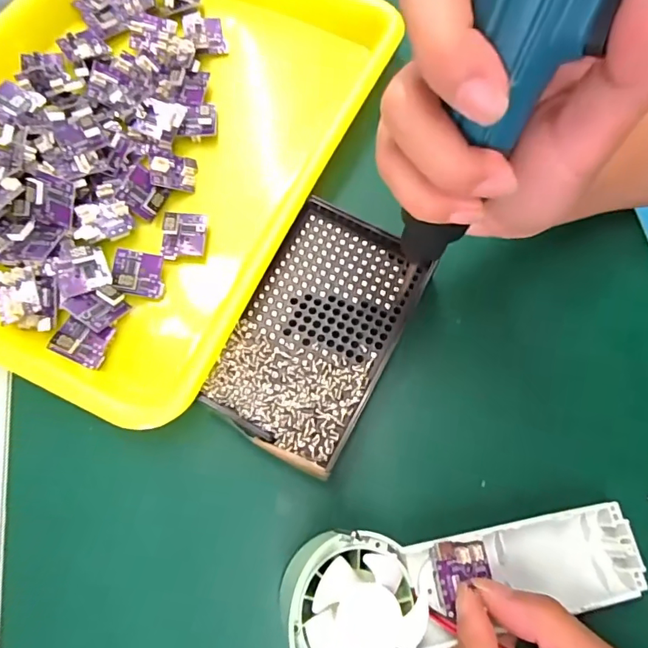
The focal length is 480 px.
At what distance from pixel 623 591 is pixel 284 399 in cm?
18.9

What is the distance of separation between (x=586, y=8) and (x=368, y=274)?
0.173 m

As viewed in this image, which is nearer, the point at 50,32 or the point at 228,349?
the point at 228,349

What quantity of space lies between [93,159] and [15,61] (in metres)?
0.121

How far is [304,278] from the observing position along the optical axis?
0.279 m

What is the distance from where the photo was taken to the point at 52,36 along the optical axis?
0.345m

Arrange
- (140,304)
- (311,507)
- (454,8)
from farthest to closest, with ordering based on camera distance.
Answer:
(140,304), (311,507), (454,8)

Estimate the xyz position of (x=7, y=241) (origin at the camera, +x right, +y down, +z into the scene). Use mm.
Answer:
(-179, -47, 269)

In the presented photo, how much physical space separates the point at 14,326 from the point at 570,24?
0.287 metres

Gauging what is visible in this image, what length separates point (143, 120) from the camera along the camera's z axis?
304mm

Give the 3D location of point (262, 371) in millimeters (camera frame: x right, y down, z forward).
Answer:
(-33, 25, 258)

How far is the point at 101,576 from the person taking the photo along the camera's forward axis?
0.377 m

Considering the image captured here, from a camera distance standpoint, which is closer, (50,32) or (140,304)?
(140,304)

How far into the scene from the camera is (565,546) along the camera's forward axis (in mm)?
243

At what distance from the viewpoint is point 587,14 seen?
12.3 centimetres

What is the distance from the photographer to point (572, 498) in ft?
0.813

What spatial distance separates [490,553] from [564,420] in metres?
0.082

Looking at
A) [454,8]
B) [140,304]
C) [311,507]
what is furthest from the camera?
[140,304]

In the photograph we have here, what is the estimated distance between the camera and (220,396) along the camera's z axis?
25.1cm

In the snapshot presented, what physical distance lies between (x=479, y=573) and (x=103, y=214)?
0.279m

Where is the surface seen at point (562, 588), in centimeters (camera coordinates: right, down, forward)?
(11.6, 12.9, 23.3)

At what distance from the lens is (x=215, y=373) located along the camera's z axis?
0.255m

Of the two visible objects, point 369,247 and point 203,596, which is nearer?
point 369,247
